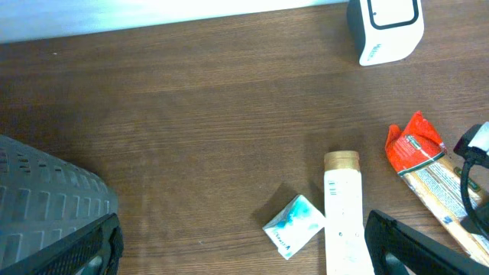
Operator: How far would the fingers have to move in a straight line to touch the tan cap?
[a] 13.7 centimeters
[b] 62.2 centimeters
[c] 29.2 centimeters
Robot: c
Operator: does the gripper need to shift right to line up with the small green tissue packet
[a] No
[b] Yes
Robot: b
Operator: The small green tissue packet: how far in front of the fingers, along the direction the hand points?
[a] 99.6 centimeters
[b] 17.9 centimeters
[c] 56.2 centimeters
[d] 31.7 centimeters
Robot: b
